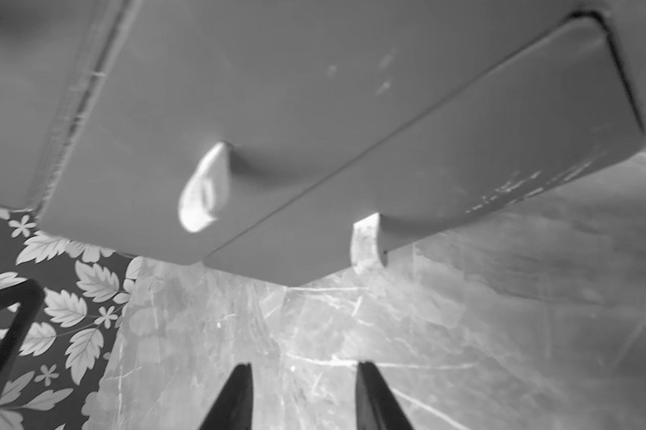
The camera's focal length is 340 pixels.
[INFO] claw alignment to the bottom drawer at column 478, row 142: right: 0.06 metres / up: 0.05 metres
